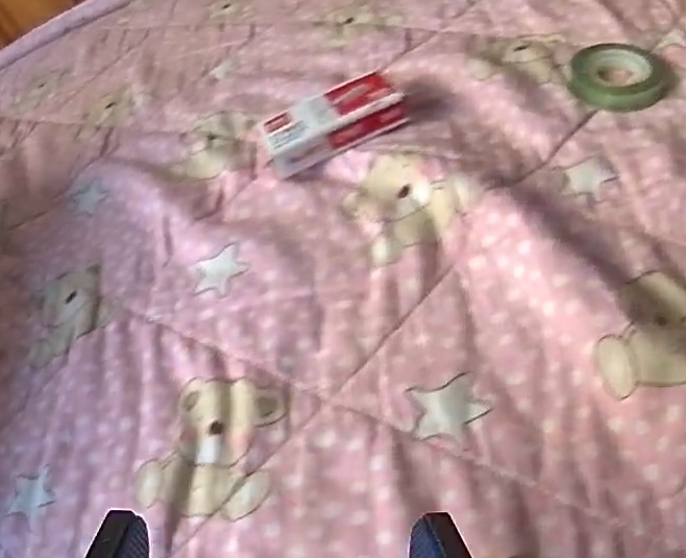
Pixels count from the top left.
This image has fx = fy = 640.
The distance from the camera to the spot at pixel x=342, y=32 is 15.3 inches.
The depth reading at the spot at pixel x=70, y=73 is 19.6 inches.
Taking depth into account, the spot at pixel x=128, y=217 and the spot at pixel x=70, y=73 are 9.7 inches apart.
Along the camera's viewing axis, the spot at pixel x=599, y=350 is 7.8 inches out.
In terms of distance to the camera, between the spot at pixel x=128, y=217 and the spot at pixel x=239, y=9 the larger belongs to the spot at pixel x=239, y=9.
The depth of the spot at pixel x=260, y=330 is 10.0 inches.
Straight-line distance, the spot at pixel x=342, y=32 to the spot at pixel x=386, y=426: 10.6 inches.
